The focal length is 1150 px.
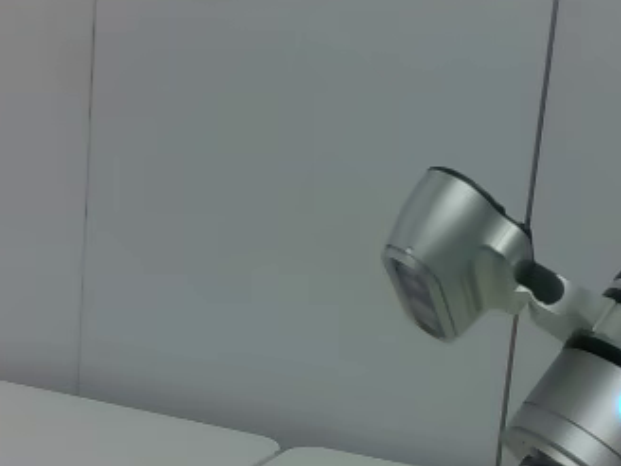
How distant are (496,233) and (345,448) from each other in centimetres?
48.6

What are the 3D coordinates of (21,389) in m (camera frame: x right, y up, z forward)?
(-0.258, -0.140, 1.018)

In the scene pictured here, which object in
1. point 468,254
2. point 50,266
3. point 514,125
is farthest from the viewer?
point 50,266

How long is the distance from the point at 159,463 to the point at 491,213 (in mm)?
440

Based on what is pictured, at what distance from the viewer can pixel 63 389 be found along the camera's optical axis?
1035 mm

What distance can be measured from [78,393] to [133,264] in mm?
134

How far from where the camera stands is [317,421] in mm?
956

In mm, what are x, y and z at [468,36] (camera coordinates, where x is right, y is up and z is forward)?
(118, 146, 883)

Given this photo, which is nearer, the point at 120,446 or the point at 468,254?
the point at 468,254

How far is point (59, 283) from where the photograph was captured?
1025mm

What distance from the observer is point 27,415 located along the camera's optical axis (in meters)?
0.940

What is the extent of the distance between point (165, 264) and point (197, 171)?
0.283 ft

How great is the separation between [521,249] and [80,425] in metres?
0.533

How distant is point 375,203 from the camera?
92.1 cm

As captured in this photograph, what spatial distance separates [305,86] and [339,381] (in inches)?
9.50

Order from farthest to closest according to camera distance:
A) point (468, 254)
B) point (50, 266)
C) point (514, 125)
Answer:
point (50, 266)
point (514, 125)
point (468, 254)

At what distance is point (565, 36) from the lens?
860 millimetres

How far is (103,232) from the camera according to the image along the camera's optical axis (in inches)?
39.57

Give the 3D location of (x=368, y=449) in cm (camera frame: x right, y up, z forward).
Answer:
(4.8, -17.8, 94.0)

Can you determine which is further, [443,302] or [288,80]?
[288,80]

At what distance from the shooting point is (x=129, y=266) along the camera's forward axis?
1.000m

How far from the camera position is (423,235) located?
19.32 inches
